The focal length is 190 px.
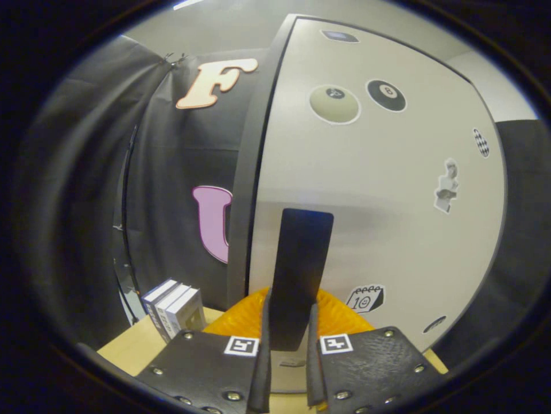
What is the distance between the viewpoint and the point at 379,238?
13.4 centimetres

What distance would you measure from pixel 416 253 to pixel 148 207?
2.370 ft

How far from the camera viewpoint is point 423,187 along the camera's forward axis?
128 millimetres

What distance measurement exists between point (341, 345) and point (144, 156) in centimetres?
75.0

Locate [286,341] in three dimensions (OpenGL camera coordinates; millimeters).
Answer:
(5, -119, -110)

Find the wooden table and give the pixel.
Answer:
(132, 348)

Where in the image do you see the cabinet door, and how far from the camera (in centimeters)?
(378, 190), 13.1 centimeters

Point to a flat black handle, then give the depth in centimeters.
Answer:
(299, 270), 10.8 centimeters

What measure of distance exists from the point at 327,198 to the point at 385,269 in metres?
0.092

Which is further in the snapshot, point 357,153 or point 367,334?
point 357,153

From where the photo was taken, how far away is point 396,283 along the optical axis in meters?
0.137

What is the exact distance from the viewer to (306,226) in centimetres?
10.7

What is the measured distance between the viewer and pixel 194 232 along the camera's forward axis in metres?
0.554

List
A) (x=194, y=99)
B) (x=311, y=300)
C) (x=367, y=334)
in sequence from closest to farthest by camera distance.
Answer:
(x=367, y=334) < (x=311, y=300) < (x=194, y=99)

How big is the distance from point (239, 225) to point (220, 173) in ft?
1.452

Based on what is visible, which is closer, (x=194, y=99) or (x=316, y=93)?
(x=316, y=93)

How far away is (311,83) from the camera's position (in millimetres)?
127

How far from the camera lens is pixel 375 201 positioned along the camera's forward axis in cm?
13.1

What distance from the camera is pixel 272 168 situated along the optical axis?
0.131m

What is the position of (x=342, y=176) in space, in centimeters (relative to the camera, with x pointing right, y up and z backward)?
(4.9, 2.6, -13.1)
